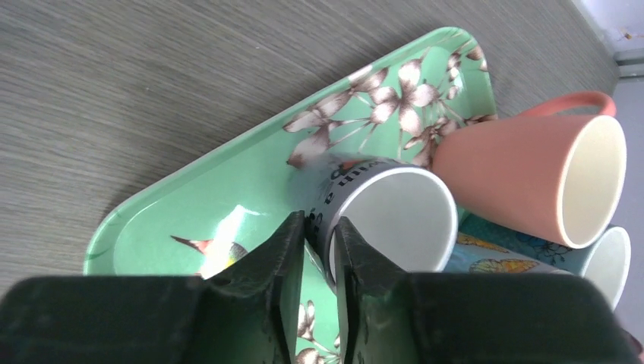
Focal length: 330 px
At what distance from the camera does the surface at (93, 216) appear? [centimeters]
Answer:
16.7 cm
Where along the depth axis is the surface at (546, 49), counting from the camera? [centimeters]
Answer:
33.2 cm
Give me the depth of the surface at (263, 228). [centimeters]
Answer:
21.1 cm
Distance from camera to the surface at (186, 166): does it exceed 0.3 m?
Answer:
No
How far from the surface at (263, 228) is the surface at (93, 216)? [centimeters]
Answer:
9.2 cm
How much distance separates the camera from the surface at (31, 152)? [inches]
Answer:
5.9 in
